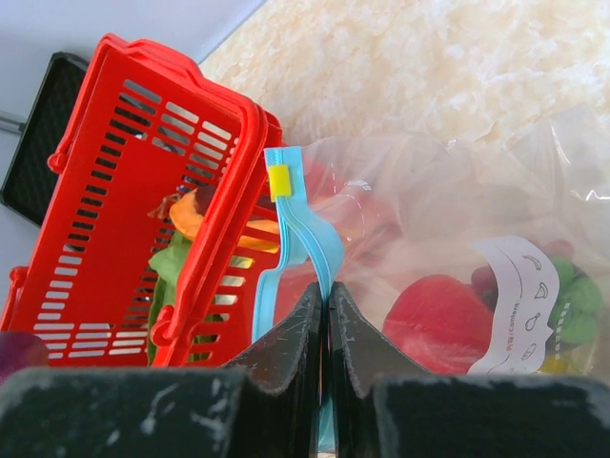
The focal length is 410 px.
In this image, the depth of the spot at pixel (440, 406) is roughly 3.1 centimetres.
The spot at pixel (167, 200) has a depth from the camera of 53.8 centimetres.
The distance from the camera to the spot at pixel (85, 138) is 46.5 centimetres.
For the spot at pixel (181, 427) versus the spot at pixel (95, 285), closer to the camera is the spot at pixel (181, 427).
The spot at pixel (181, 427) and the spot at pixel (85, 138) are 50.3 centimetres apart.
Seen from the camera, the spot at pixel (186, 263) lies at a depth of 25.6 centimetres.
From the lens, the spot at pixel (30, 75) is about 81.9 centimetres away.
